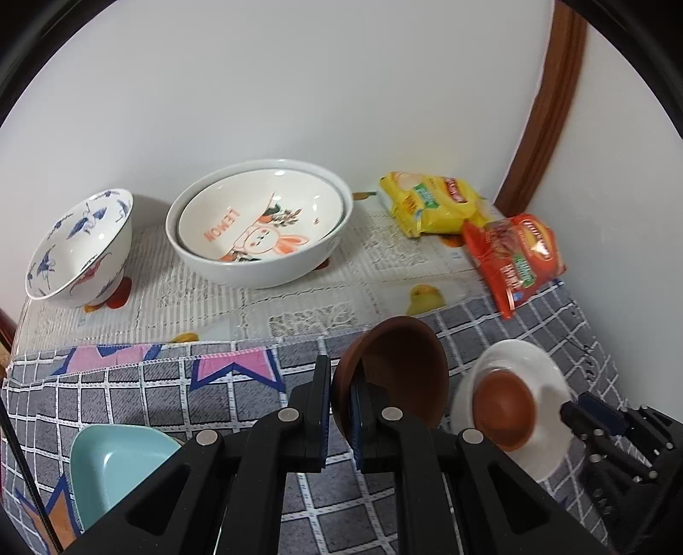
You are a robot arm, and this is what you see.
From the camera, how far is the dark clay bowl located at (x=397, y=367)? 0.139 m
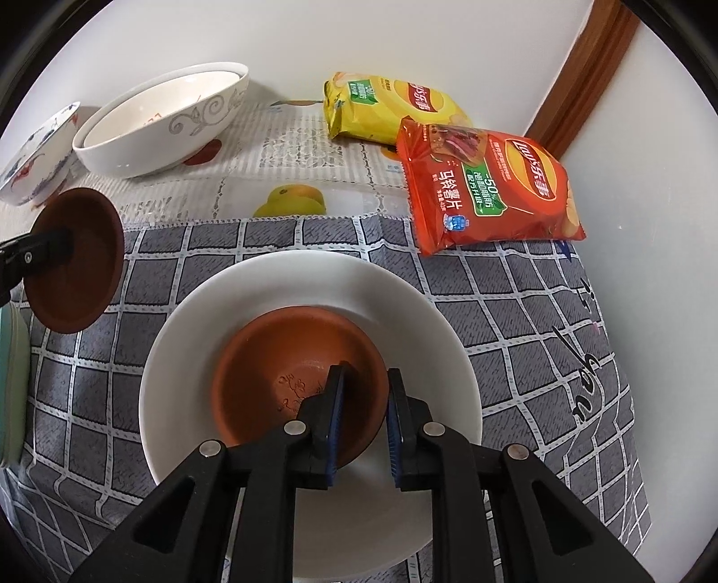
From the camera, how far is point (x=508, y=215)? 0.176 m
